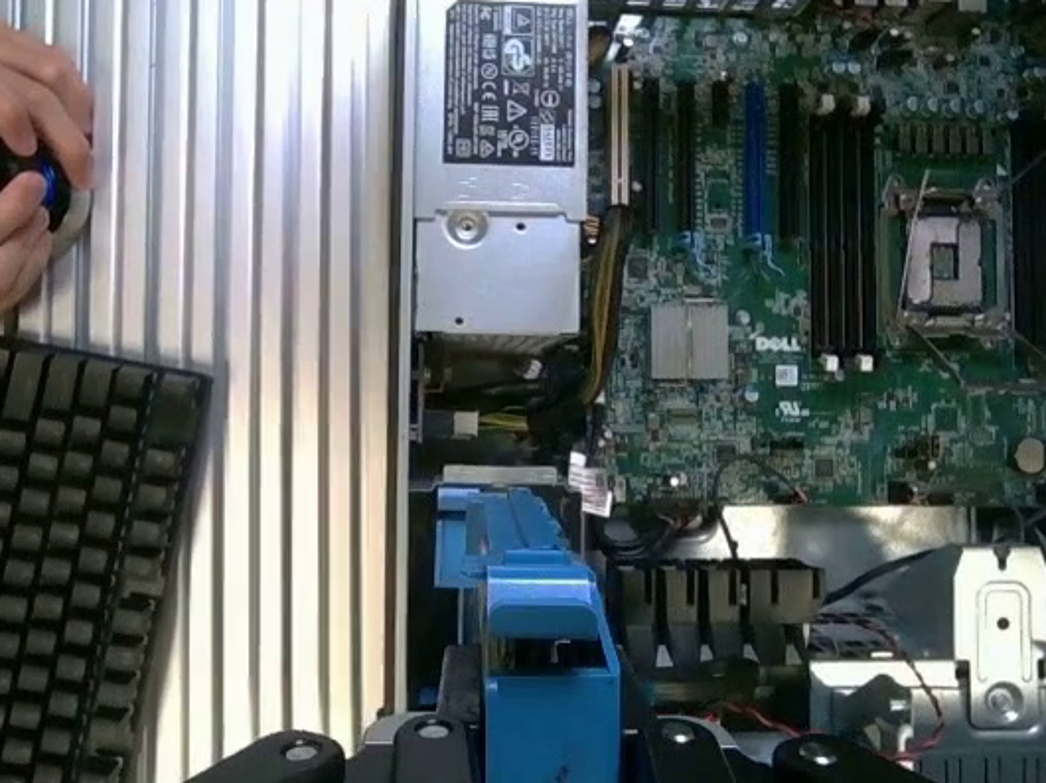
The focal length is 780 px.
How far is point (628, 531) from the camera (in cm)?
44.4
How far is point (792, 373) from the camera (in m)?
0.443
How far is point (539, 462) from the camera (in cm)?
37.5
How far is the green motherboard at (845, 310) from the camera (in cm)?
45.4
